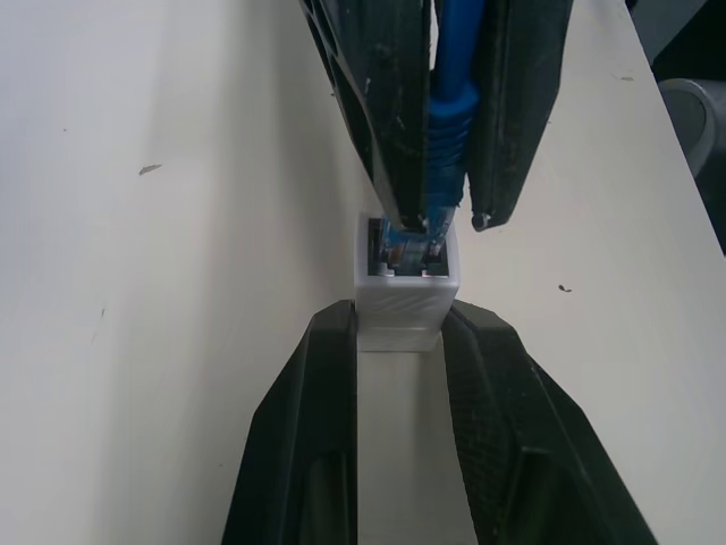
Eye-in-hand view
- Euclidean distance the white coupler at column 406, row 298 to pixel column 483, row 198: 2.9 cm
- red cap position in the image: not found
